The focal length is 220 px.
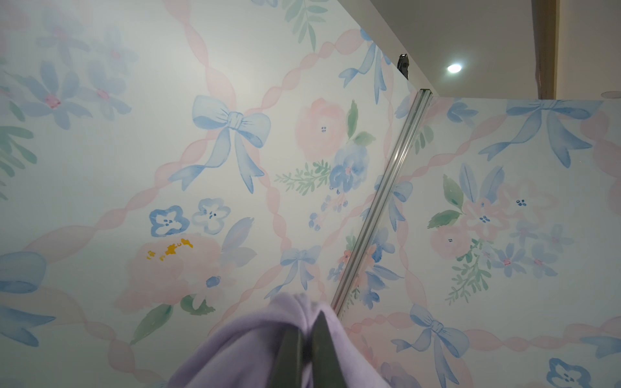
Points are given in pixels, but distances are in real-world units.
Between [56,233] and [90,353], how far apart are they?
22.6cm

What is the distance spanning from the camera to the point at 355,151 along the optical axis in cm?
61.0

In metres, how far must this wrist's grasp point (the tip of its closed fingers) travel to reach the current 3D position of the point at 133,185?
0.37

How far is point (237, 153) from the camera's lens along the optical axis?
1.376 ft

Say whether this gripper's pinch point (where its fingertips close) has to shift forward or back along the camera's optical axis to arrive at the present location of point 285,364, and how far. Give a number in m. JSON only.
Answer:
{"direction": "back", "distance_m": 0.029}

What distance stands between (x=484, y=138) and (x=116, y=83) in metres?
0.76

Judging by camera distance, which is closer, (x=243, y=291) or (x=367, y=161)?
(x=243, y=291)

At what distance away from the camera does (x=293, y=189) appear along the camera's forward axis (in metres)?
0.53

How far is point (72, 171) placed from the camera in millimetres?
295

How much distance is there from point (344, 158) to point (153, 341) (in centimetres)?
58.2

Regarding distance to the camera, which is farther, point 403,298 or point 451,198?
point 403,298

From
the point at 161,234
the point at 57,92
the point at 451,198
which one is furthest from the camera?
the point at 451,198

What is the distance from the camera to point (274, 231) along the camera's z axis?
1.771 feet

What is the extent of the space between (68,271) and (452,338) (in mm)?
803

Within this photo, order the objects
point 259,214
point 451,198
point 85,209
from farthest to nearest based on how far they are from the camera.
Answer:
point 451,198, point 259,214, point 85,209

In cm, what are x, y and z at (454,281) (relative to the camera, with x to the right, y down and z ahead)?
(38.9, 20.2, 56.7)

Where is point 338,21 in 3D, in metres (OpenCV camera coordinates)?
(0.067, -0.343, 0.447)

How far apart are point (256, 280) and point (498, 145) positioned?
0.68 metres

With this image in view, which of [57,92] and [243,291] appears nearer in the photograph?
[57,92]

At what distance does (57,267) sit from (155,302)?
0.16 meters

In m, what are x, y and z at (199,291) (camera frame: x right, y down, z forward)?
(-0.231, 0.188, 0.471)

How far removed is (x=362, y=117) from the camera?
1.902 feet

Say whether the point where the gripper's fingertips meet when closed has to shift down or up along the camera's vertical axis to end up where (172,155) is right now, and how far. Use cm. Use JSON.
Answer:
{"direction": "up", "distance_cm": 11.8}

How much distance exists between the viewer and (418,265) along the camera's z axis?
63.7 centimetres

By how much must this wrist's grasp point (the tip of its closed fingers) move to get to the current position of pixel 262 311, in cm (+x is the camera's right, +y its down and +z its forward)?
(-2.1, 0.2, 1.5)

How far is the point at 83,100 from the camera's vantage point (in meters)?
0.28

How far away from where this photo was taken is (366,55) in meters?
0.52
